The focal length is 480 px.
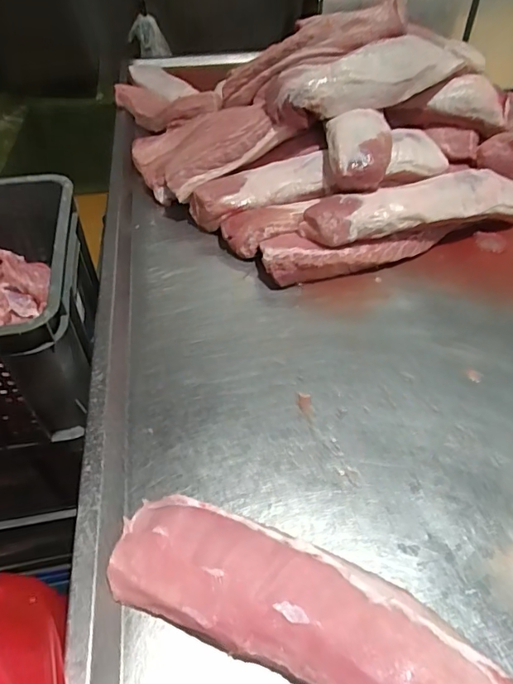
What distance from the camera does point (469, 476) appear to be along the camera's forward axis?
608 mm

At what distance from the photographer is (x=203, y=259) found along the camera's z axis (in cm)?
93.0

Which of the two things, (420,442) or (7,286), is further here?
(7,286)

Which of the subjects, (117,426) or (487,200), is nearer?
(117,426)

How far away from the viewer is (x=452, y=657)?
0.43 m

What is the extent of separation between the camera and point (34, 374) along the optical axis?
656mm

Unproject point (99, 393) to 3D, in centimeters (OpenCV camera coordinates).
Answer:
(-21.9, 7.2, 66.5)

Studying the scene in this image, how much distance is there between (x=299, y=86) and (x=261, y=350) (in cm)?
55.6

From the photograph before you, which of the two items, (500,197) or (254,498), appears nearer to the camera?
(254,498)

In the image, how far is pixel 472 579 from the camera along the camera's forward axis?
52.3cm

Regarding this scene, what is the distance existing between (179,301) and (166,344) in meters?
0.10

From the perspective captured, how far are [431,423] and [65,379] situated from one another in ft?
1.71

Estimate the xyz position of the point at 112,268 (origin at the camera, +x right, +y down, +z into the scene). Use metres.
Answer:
(-0.263, -0.133, 0.866)

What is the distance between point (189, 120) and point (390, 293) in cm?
74.1

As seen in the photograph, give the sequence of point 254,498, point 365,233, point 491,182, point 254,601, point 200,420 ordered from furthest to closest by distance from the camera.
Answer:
point 491,182 → point 365,233 → point 200,420 → point 254,498 → point 254,601

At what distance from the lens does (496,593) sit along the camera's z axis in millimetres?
513

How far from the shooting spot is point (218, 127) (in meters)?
1.06

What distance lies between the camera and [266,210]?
934mm

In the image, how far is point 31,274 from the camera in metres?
0.78

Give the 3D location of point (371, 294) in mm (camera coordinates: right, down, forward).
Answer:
(210, -87, 864)

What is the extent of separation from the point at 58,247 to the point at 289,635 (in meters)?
0.54

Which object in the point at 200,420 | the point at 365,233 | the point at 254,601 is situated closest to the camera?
the point at 254,601

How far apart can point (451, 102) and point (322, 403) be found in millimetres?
819
